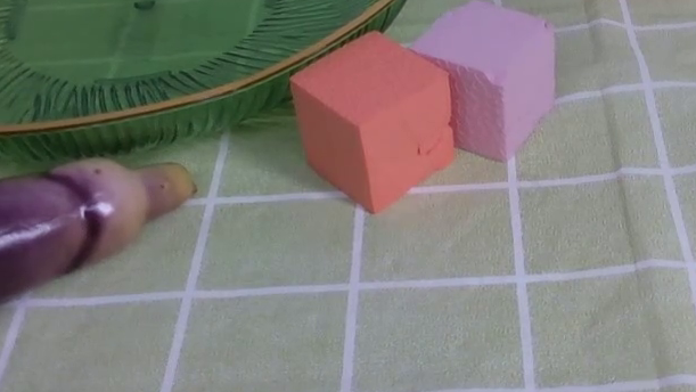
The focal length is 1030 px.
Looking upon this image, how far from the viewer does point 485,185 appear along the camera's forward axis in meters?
0.317

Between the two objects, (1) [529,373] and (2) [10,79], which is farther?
(2) [10,79]

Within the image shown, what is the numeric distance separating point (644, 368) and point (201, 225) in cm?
14.0

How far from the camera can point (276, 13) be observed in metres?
0.402

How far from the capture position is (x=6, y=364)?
0.955ft

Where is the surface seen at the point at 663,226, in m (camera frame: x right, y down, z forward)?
(0.091, 0.009, 0.295)

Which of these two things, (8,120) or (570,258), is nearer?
(570,258)

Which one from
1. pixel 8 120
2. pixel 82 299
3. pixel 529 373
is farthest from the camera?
pixel 8 120

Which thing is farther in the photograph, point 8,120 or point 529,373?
point 8,120

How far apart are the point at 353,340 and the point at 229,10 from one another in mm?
176

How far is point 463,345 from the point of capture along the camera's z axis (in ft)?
0.898

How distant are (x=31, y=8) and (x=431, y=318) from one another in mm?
234

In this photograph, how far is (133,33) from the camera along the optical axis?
0.404m

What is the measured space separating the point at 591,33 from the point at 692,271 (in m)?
0.117

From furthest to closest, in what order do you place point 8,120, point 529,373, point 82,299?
1. point 8,120
2. point 82,299
3. point 529,373

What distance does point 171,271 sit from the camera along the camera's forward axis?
309 millimetres

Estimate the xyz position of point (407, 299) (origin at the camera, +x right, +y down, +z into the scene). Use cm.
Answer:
(1.7, 2.9, 28.8)

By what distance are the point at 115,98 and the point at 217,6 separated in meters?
0.064

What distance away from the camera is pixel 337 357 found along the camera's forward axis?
0.276 m

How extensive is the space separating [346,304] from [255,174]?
2.61 inches

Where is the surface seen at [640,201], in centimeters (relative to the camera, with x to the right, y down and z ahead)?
(8.7, 0.2, 30.3)

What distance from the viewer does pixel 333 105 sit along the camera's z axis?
11.80 inches

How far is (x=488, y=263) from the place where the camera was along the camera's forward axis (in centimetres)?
29.3
